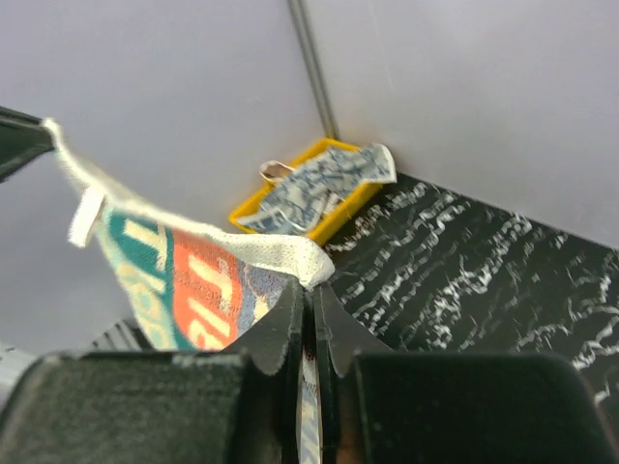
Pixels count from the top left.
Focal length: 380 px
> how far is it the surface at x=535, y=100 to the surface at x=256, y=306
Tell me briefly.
Just about 62.9 centimeters.
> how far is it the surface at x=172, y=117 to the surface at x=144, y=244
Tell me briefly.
Just about 63.0 centimeters.
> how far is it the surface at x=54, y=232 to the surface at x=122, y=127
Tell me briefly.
Just about 24.0 centimeters.
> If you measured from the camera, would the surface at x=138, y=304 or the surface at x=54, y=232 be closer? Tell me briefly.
The surface at x=138, y=304 is closer.
